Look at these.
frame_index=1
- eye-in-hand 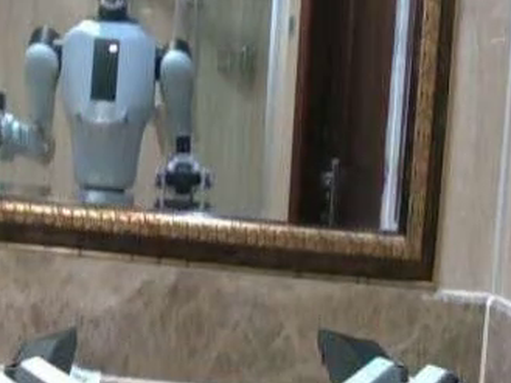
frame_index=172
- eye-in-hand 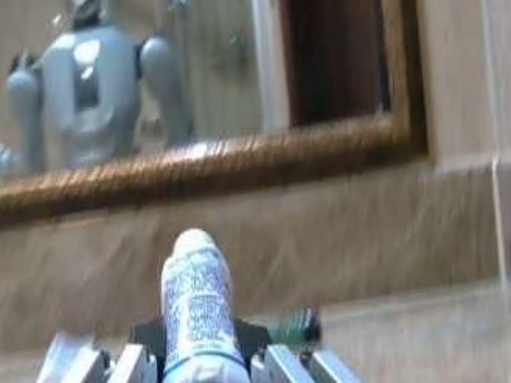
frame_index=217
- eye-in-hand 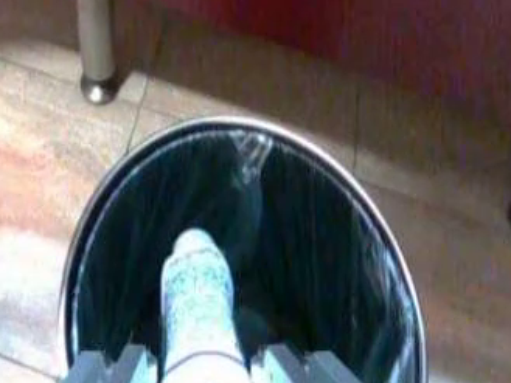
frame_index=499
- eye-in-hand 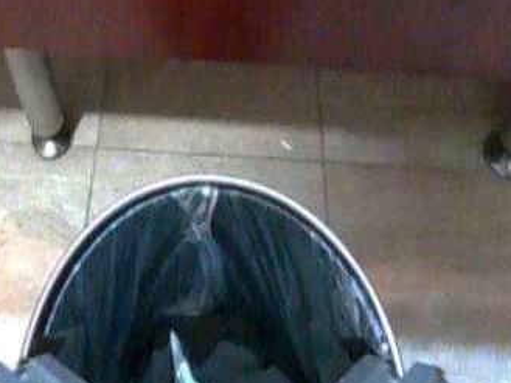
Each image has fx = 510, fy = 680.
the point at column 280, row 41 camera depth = 0.48 metres
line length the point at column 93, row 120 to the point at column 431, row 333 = 0.48 metres
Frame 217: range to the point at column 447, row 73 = 0.53 metres
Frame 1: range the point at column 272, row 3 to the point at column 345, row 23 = 0.79 metres
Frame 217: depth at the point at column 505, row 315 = 0.70 metres
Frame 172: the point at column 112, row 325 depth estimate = 0.64 metres
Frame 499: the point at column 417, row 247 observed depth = 0.67 metres
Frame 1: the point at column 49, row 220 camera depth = 0.65 metres
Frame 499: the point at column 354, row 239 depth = 0.67 metres
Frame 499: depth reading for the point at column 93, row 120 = 0.69 metres
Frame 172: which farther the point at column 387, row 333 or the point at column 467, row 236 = The point at column 467, row 236
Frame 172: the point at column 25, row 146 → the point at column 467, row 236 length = 1.26 metres
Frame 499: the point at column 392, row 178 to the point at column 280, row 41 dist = 0.29 metres
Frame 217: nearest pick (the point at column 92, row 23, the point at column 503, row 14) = The point at column 503, row 14
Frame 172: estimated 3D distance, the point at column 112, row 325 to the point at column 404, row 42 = 0.46 metres
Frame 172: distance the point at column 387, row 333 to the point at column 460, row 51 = 0.30 metres
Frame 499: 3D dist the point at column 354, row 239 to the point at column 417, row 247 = 0.08 metres
